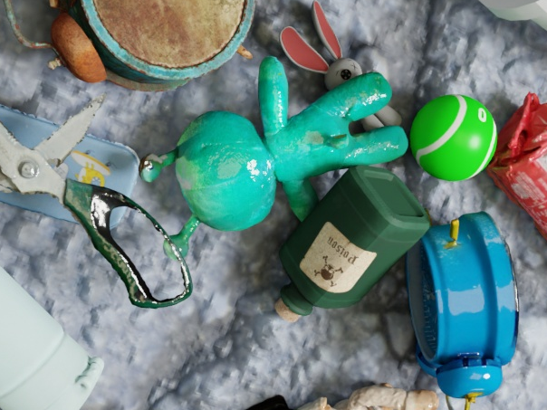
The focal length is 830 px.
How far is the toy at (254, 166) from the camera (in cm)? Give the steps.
Edges: (169, 237), (391, 96)
True size: about 18.5 cm
Apparent size = sqrt((391 - 169)^2 + (237 - 96)^2) = 263 px
Depth = focal length * true size / apparent size = 830 * 18.5 / 263 = 58.4 cm
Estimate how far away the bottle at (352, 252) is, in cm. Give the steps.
Edges: (403, 183), (277, 312)
True size: about 13.2 cm
Apparent size = sqrt((403 - 277)^2 + (312 - 183)^2) = 180 px
Depth = focal length * true size / apparent size = 830 * 13.2 / 180 = 60.9 cm
